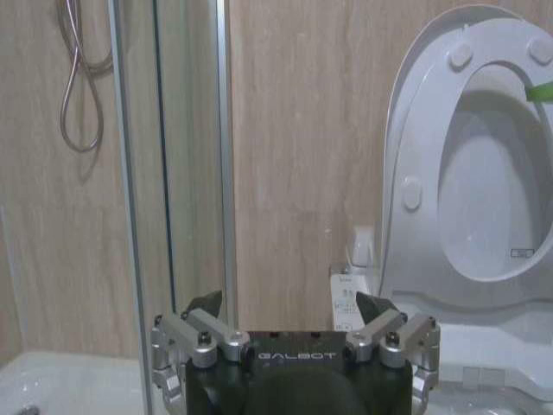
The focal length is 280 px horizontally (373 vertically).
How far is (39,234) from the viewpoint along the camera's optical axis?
102.0 centimetres

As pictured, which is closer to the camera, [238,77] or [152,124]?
[152,124]

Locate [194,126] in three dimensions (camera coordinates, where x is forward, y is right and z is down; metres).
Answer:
(0.843, -0.254, -0.189)

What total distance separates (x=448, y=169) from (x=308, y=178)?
1.416 feet

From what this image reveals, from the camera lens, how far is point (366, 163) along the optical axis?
917mm

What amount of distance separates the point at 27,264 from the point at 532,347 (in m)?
1.52

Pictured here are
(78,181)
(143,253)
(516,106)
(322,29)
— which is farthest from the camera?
(78,181)

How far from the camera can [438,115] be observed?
1.730ft

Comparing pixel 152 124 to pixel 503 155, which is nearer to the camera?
pixel 152 124

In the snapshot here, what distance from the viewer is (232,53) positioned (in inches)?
35.71

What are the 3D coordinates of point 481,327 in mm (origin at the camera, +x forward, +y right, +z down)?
(570, 417, 180)

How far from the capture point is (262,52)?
2.945ft

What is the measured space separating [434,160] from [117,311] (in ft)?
3.53

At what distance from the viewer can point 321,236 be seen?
95.7 cm

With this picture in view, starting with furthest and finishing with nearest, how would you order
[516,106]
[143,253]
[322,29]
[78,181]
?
[78,181]
[322,29]
[516,106]
[143,253]

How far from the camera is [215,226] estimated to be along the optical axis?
90.6cm

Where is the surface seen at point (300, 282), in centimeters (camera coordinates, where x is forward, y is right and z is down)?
(97.5, 7.3, 18.7)

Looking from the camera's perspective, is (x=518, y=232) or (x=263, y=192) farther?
(x=263, y=192)

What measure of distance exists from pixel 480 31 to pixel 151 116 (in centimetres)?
62.9

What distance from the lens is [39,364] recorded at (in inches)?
41.18

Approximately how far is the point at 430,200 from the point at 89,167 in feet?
3.44

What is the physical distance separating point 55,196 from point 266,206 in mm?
757

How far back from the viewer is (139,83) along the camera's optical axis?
0.51m
